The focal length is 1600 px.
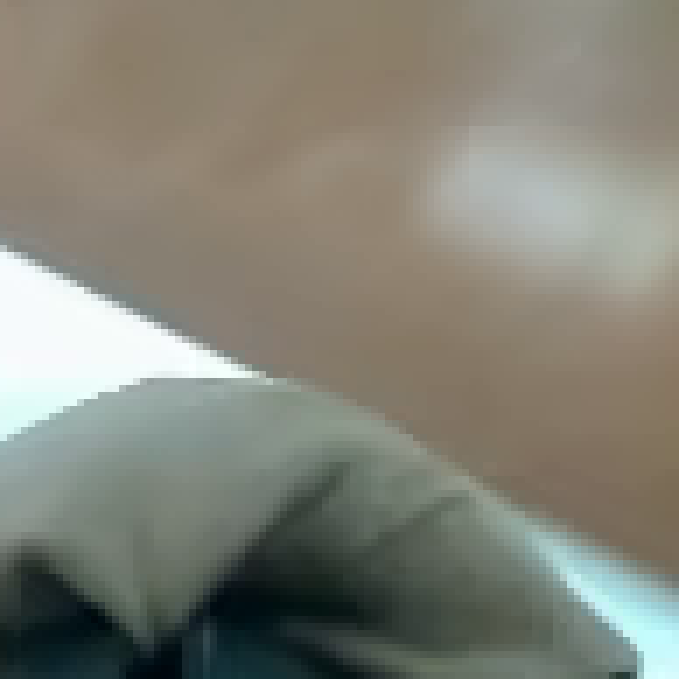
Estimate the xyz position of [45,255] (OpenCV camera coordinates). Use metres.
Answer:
(-0.159, -0.046, 0.860)

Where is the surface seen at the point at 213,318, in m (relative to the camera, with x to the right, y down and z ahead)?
(-0.065, -0.011, 0.827)

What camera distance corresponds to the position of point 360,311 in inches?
32.55

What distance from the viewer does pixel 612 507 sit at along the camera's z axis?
74.4 cm

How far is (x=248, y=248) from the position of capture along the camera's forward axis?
859 mm

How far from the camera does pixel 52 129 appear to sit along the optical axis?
92.5 centimetres

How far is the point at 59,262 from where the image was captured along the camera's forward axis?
0.855 meters

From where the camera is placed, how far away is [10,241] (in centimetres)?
86.7

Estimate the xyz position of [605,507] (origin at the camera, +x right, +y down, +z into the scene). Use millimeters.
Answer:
(119, 76, 744)

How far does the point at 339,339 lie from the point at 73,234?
16.5 cm

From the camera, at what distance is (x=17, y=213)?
880 mm

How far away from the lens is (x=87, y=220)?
87.6cm

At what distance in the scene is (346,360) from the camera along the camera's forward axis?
0.805m
